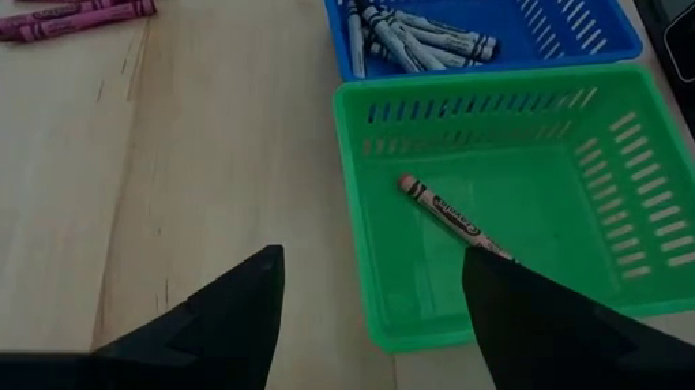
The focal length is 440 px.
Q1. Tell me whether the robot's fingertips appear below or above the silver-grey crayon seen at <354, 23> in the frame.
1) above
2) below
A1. 2)

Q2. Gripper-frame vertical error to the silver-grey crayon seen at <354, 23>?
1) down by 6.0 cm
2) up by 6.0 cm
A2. 2)

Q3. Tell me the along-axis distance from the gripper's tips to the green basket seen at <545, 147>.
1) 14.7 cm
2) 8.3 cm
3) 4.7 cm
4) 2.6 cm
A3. 1)

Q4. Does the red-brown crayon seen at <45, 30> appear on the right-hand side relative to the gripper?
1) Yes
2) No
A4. 2)

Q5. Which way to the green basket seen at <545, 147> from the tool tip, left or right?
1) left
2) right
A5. 2)

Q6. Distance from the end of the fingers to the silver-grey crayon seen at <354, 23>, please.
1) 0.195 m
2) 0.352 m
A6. 1)

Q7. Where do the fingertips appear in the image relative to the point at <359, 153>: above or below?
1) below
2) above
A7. 1)

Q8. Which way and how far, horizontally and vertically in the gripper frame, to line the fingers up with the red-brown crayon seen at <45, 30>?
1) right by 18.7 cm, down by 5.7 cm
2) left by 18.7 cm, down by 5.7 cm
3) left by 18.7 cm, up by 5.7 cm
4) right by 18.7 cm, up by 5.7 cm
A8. 3)

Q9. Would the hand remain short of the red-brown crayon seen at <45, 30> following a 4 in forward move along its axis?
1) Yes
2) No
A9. 1)

